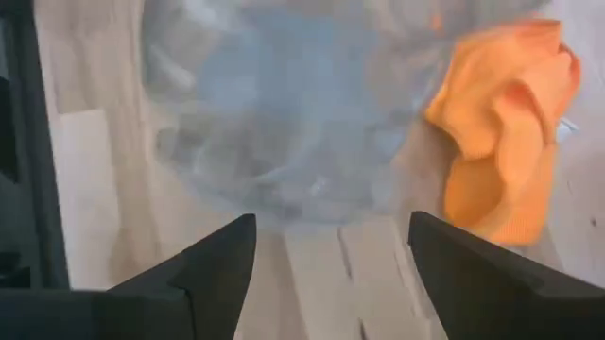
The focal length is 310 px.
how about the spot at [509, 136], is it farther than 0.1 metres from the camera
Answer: yes
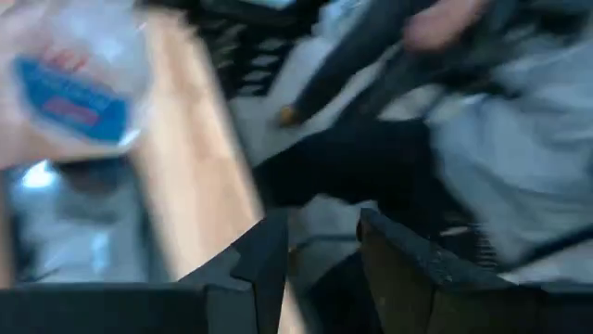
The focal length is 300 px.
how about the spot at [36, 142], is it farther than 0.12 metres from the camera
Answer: yes
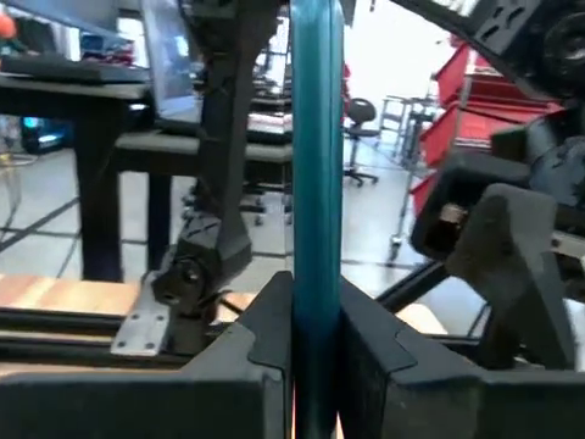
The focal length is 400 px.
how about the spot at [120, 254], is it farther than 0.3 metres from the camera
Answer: yes
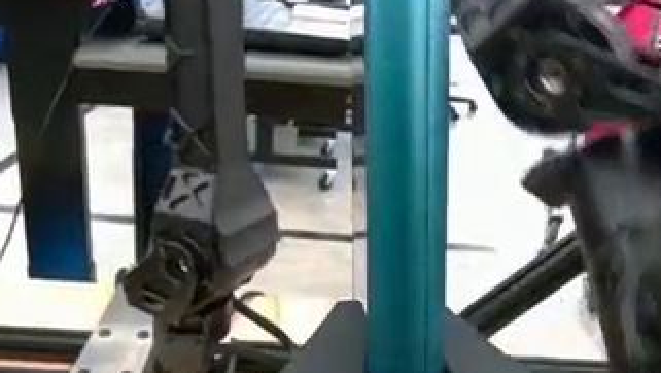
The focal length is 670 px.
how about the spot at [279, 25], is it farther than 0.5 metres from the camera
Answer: yes
